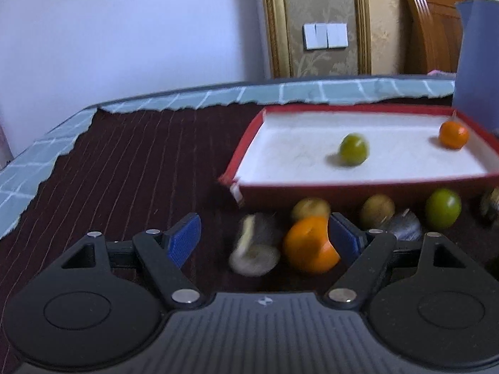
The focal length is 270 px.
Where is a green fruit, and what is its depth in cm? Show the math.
Position in the image: (353, 149)
Endpoints: (346, 165), (361, 135)
Size in pixels = sqrt((361 - 346)^2 + (165 - 135)^2) = 34 px
Actual size: about 3.8 cm
Depth = focal length * actual size / size in pixels = 270 * 3.8 / 34 = 30.2 cm
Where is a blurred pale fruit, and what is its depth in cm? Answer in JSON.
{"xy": [255, 249], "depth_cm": 17.6}
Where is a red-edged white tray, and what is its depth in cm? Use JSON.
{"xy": [370, 191], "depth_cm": 21.6}
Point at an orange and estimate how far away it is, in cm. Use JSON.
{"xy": [453, 135], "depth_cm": 29.1}
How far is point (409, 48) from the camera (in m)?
1.006
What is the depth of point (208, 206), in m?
0.264
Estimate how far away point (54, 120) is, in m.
0.876
